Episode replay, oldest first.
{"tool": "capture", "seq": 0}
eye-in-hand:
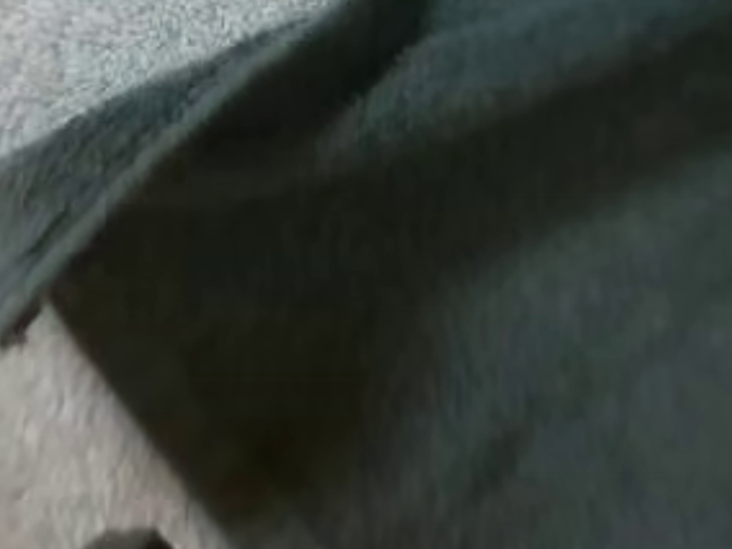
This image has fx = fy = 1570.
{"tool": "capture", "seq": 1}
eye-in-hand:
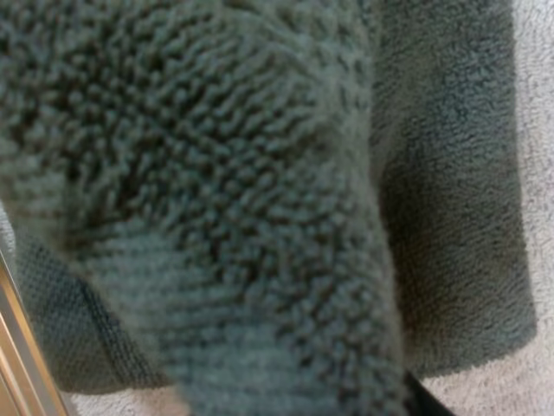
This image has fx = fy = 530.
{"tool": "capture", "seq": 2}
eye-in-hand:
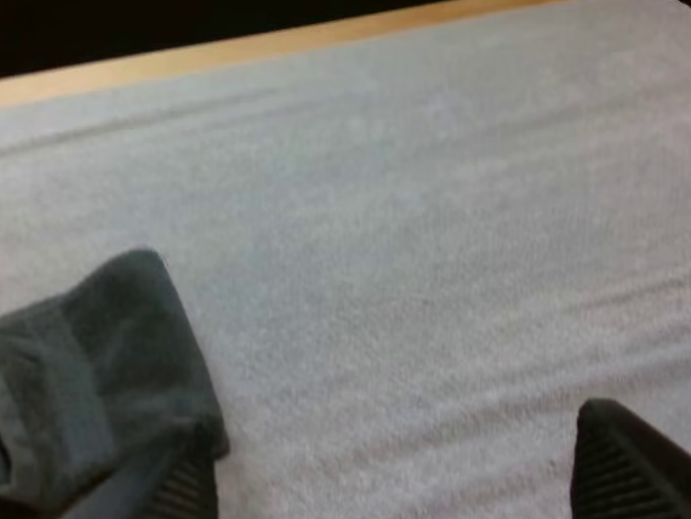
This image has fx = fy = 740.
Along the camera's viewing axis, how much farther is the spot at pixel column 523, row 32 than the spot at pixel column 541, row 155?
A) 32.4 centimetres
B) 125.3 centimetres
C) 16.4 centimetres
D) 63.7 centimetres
C) 16.4 centimetres
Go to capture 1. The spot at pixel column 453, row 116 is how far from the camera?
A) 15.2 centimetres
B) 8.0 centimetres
A) 15.2 centimetres
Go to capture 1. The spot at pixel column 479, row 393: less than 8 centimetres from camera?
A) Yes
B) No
B) No
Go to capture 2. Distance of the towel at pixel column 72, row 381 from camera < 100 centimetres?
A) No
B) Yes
B) Yes
